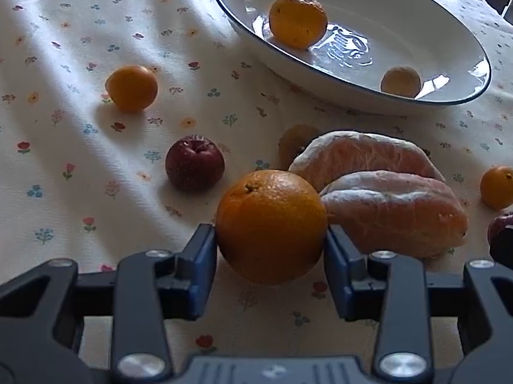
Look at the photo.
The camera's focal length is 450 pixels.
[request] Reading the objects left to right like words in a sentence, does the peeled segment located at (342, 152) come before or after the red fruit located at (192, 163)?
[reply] after
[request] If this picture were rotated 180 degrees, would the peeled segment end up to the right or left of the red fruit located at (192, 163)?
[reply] left
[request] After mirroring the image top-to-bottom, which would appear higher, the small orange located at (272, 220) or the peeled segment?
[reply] the small orange
